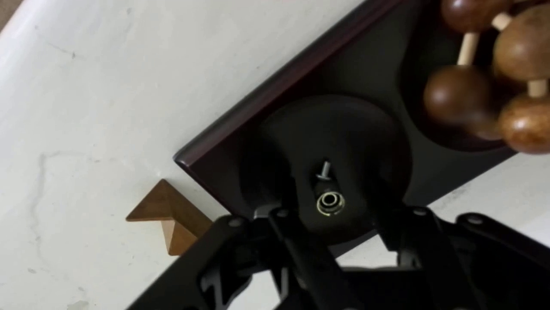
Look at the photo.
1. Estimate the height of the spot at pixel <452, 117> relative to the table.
0.034 m
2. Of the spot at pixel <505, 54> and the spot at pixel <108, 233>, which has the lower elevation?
The spot at pixel <108, 233>
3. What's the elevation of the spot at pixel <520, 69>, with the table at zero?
0.054 m
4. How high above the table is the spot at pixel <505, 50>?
0.050 m
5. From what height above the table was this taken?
0.151 m
